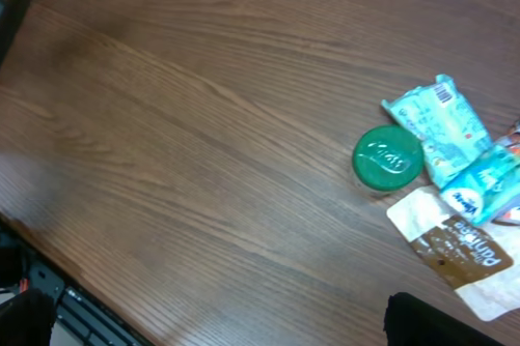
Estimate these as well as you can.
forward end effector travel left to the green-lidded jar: 242 mm
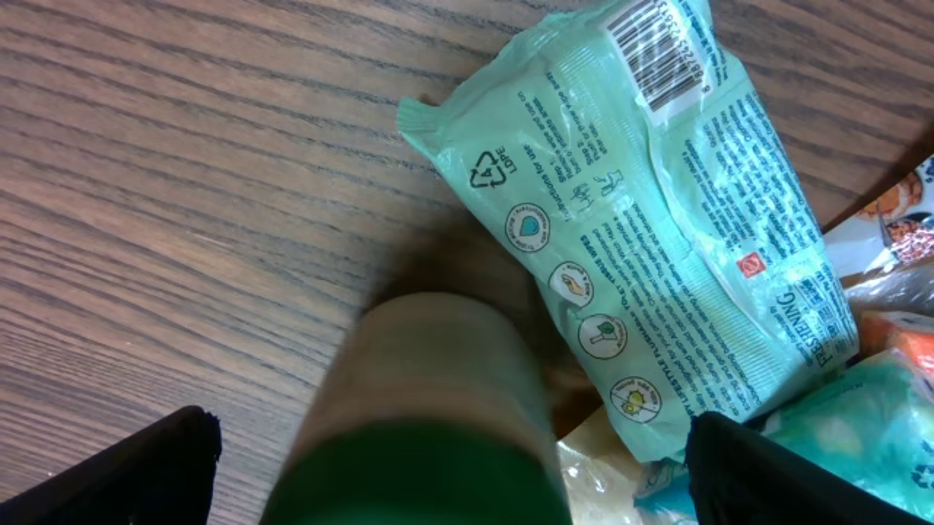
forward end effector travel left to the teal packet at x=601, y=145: 44 mm
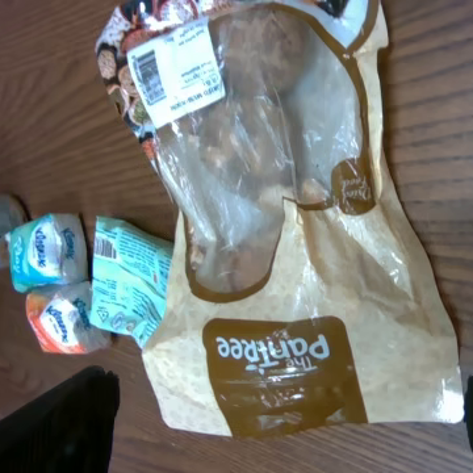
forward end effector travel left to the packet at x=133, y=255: 161 mm
